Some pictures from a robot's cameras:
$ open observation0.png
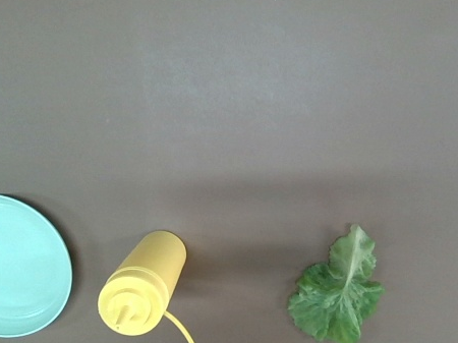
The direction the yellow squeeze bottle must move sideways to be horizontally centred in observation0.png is right.
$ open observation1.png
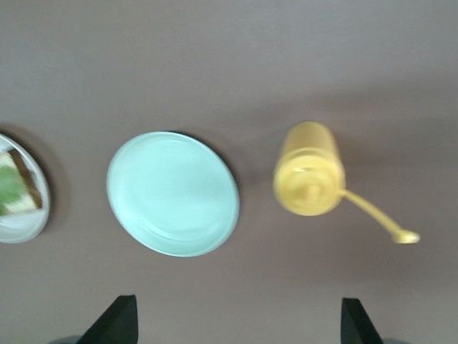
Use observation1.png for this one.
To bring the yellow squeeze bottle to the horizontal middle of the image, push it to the left.
